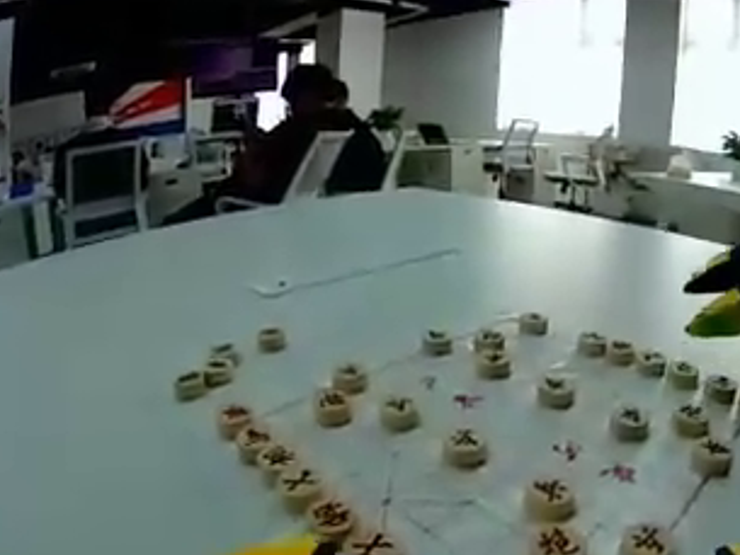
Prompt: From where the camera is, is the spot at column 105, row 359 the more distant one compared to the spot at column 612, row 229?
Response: No.

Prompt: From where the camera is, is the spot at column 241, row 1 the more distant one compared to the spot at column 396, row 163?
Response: Yes.

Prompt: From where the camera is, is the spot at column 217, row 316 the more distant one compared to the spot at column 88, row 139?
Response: No.

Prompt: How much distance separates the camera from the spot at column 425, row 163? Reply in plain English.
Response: Along the camera's viewing axis, the spot at column 425, row 163 is 4.08 m out.

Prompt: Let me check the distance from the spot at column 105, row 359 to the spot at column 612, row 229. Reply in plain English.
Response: From the spot at column 105, row 359 to the spot at column 612, row 229 it is 0.86 m.

